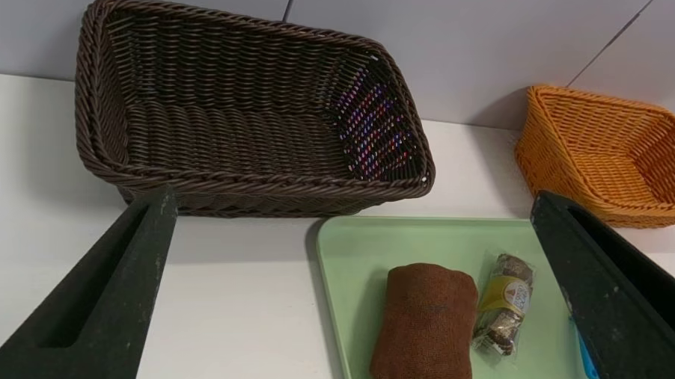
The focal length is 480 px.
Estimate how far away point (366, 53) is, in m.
0.511
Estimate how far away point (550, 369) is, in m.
0.480
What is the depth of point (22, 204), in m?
0.397
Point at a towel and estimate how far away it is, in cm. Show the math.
Location: (425, 335)
Edges: (379, 334), (471, 338)
Size in the image = √((471 − 379)² + (338 − 334)²) = 92 px
Real size ≈ 7.8 cm
Depth = focal length × real size / size in the image = 480 × 7.8 / 92 = 40.7 cm
